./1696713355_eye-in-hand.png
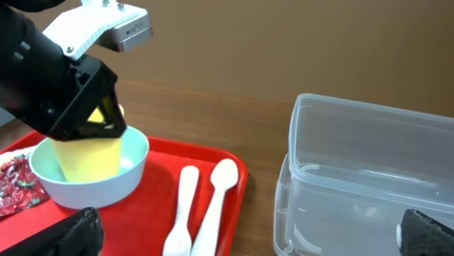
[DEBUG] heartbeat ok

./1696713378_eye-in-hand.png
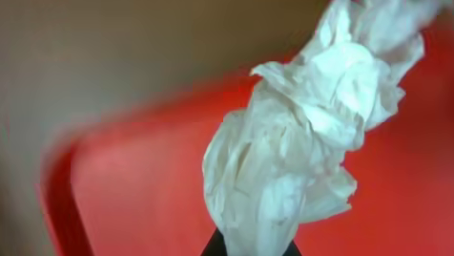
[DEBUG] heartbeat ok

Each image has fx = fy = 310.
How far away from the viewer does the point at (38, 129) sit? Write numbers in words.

Twenty-two centimetres

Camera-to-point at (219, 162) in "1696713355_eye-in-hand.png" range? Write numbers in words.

Forty-two centimetres

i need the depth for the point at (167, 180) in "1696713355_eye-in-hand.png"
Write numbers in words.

Thirty-nine centimetres

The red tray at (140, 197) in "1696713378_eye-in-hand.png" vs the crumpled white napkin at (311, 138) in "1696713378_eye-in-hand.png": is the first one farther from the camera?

Yep

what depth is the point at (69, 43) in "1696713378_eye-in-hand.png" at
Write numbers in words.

Twenty centimetres

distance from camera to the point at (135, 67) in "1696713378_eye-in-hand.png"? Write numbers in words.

Twenty centimetres

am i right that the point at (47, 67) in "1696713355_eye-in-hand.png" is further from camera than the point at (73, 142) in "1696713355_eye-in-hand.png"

Nope

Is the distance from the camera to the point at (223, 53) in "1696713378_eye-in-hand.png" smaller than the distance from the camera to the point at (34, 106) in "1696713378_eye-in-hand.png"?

Yep

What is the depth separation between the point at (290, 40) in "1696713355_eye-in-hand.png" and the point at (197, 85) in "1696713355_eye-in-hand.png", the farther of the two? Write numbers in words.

Nine centimetres

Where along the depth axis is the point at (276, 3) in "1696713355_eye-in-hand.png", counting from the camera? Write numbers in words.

Fifty-two centimetres

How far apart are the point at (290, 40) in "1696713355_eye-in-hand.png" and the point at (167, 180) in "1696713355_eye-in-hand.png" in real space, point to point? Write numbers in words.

Thirty-three centimetres

